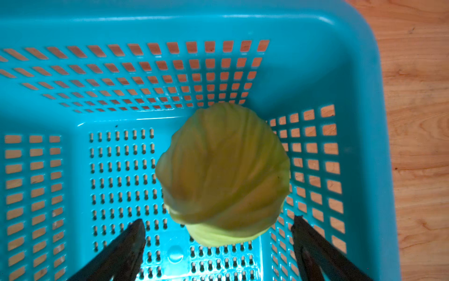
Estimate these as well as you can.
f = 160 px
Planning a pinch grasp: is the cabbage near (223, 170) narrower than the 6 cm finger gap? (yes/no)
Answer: No.
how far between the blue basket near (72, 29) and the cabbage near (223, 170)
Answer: 101 mm.
